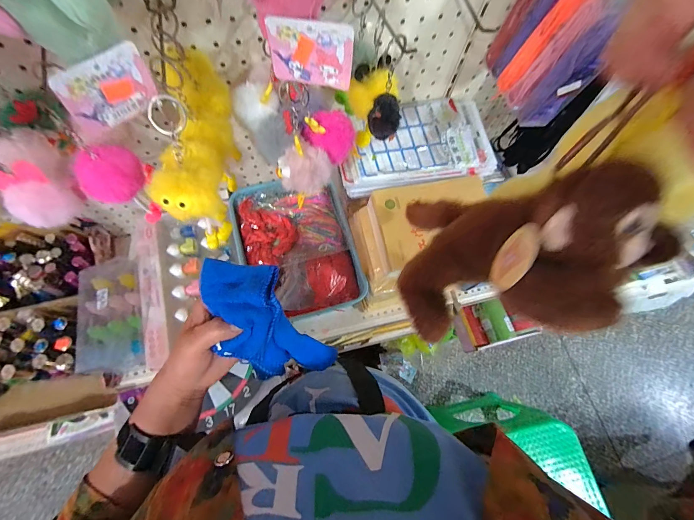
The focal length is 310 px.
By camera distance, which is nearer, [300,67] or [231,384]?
[300,67]

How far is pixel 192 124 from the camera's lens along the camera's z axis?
306 millimetres

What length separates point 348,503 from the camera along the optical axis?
225 mm

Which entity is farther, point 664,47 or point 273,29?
point 273,29

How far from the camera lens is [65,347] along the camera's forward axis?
0.49 meters

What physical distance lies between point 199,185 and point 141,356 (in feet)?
1.18

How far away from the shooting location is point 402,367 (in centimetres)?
105.1

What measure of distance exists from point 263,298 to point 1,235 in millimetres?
566

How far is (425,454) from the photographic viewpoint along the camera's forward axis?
25.0 cm

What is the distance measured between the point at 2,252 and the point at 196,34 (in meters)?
0.53

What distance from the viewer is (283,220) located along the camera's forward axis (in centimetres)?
58.9

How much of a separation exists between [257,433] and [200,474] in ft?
0.17

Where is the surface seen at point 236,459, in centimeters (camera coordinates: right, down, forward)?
(-8.9, 16.0, 25.0)

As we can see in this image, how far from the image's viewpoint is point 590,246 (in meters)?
0.17

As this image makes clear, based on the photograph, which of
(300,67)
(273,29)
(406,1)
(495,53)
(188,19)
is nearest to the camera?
(273,29)

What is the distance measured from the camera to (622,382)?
133.0 centimetres

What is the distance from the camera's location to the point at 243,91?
34.7cm

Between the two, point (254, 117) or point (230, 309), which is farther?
point (254, 117)

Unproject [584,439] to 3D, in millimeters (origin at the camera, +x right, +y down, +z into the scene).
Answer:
(942, 715, 1279)

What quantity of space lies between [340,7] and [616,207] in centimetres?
34.8

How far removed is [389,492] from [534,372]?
1381 mm

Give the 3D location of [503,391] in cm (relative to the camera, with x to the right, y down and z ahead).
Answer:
(64.2, 54.5, 131.9)

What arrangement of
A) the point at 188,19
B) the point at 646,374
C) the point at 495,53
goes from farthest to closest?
the point at 646,374, the point at 495,53, the point at 188,19
